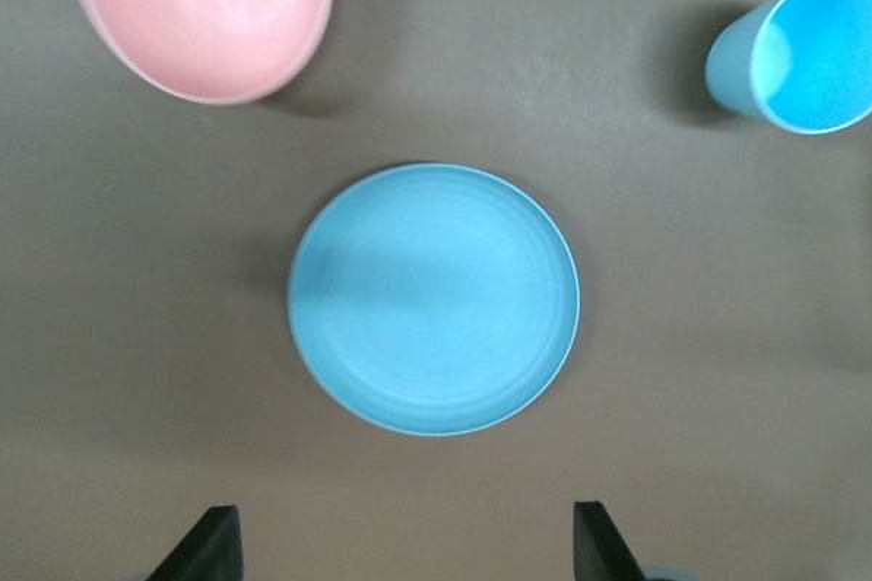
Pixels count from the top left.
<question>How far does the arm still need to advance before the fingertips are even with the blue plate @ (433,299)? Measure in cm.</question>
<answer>Looks like 25.1cm.</answer>
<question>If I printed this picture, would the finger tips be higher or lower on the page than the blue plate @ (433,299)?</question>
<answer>In the picture, the finger tips appear lower than the blue plate @ (433,299).</answer>
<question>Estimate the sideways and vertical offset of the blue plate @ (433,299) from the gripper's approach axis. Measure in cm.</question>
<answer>You'd move 0.4cm to the right and 3.4cm up.</answer>
